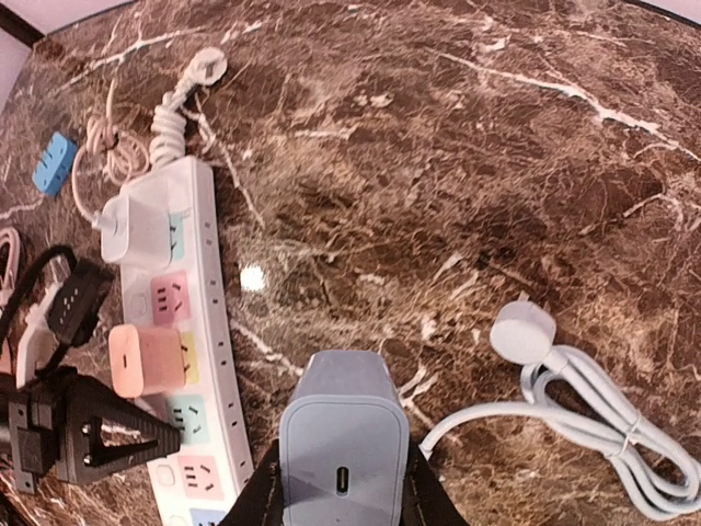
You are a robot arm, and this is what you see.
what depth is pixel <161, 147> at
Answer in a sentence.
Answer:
The depth is 10.3 inches.
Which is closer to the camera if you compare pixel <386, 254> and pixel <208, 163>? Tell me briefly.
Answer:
Pixel <386, 254>.
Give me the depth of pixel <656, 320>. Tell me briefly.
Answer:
Estimated at 7.4 inches.
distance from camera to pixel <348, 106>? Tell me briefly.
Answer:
Roughly 10.4 inches.
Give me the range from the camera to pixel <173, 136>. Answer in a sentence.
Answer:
Pixel <173, 136> sits about 10.7 inches away.
